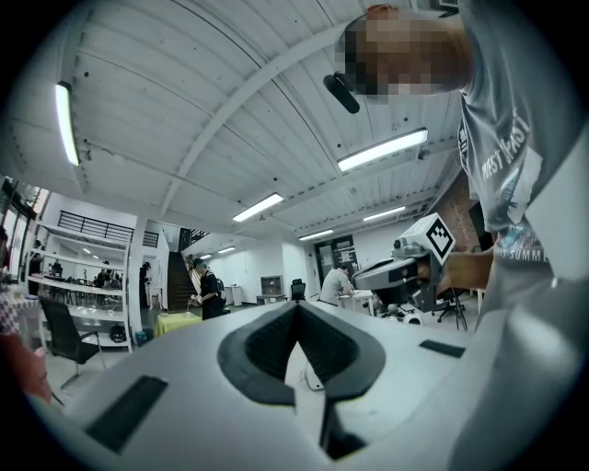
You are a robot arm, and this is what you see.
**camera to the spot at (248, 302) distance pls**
Around 4.342 metres.

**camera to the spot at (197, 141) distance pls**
Around 1.175 metres.

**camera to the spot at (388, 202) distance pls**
Around 3.412 metres.

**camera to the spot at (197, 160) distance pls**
Around 1.555 metres.

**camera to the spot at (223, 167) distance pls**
Around 1.802 metres.

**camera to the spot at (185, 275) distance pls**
Around 3.905 metres.

